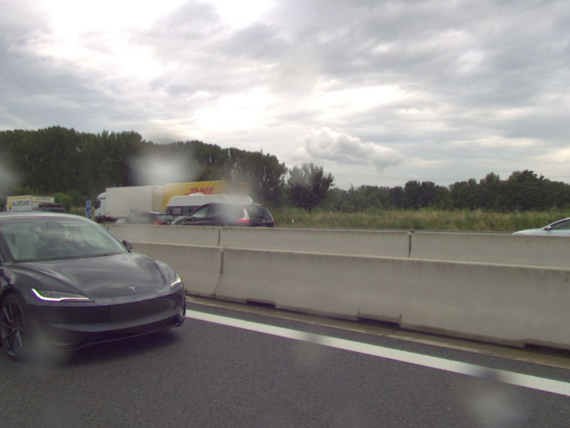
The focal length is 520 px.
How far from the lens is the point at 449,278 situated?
6.03m

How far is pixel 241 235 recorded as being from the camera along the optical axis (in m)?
14.4

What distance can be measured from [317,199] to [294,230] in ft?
187

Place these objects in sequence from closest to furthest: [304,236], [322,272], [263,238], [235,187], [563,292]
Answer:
[563,292] < [322,272] < [304,236] < [263,238] < [235,187]

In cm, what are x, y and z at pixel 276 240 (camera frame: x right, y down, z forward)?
(-23, 68, 1361)

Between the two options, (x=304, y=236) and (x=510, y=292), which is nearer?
(x=510, y=292)

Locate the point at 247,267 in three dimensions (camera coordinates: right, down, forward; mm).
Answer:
(-591, 803, 8146)

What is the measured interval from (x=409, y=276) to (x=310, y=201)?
64044 mm

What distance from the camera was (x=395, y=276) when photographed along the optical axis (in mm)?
6480

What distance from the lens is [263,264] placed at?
7.88 m

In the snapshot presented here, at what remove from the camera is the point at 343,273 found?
6.95 metres

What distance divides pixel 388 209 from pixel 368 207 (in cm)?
503

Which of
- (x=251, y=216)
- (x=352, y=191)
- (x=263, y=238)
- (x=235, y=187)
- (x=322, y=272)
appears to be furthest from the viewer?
(x=352, y=191)

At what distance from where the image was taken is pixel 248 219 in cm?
1721

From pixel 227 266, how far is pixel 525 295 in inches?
178

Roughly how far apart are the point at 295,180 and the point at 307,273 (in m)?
64.8

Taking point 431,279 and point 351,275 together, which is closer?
point 431,279

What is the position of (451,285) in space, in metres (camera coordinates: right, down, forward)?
(1.89, 0.79, 5.99)

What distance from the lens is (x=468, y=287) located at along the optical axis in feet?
19.3

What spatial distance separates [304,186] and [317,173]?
2.65 metres

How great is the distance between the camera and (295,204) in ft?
238

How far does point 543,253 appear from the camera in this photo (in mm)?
9445

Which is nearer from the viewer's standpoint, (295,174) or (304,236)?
(304,236)
